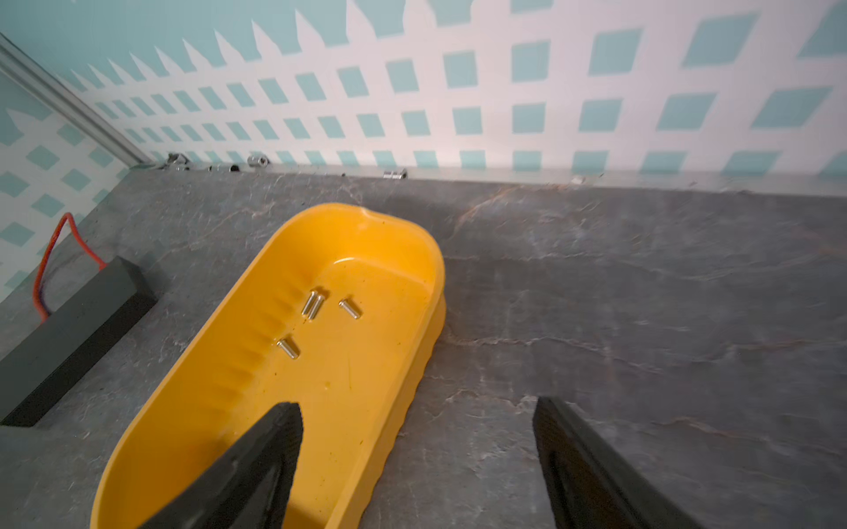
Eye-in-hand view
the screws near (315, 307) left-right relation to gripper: left
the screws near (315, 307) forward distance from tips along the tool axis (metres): 0.173
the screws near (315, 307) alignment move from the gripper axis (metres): 0.101 left, then 0.083 down
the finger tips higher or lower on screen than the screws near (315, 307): lower
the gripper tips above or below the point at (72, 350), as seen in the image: below
